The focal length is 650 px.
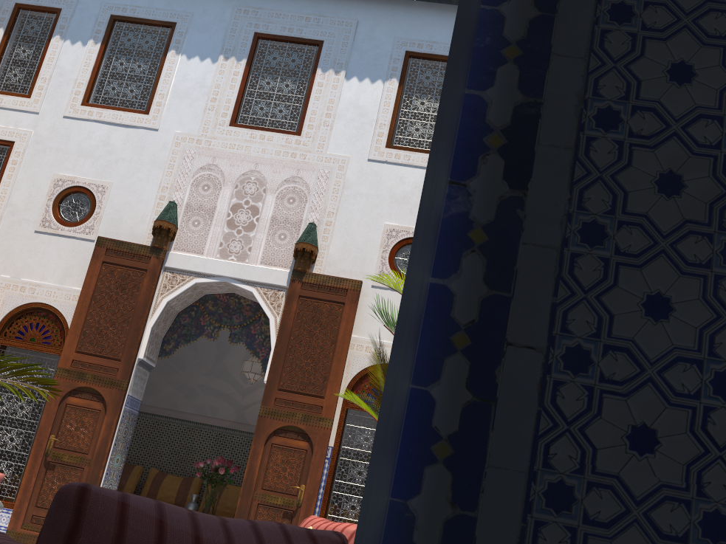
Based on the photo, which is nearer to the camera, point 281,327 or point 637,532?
point 637,532

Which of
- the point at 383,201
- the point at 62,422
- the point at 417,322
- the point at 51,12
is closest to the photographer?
the point at 417,322

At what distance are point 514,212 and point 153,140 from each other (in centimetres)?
602

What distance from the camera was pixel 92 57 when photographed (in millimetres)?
6277

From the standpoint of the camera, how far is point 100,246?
542cm

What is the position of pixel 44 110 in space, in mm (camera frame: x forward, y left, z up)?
(6104, 2852, 1426)

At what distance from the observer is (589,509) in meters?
0.24

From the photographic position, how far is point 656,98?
1.02 ft

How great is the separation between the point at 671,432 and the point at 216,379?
7.48 m

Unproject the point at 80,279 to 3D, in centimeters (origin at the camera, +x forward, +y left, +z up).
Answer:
(545, 235, -7)

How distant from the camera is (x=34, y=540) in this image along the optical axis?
4.55 metres

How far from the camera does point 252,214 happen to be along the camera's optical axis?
18.3ft

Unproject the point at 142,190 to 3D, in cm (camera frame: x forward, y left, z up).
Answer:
(573, 189, 69)

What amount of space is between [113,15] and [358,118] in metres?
2.57

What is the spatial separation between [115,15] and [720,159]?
7000 millimetres

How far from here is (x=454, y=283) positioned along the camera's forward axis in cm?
29

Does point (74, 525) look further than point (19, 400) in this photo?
No

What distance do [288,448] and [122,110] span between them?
3413 mm

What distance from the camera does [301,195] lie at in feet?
18.4

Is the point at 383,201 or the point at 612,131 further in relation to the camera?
the point at 383,201

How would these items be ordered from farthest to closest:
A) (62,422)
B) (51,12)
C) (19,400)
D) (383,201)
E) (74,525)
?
(19,400) → (51,12) → (383,201) → (62,422) → (74,525)

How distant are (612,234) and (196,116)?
19.8 ft

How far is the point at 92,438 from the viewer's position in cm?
486
